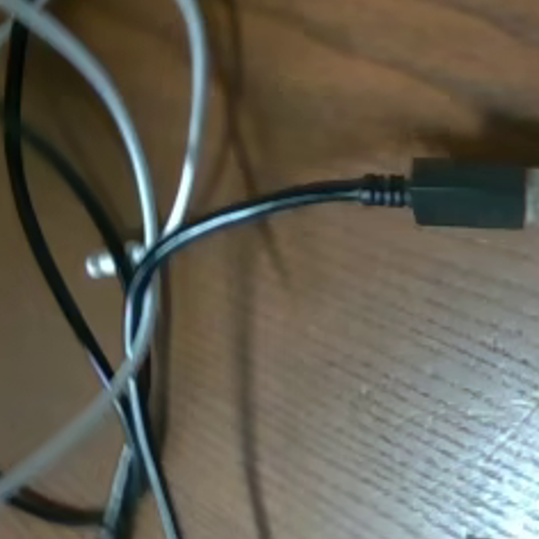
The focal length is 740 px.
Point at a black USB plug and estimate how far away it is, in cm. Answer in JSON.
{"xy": [478, 197], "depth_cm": 14.2}
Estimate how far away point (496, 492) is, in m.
0.16
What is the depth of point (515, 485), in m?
0.16
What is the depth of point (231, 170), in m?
0.19
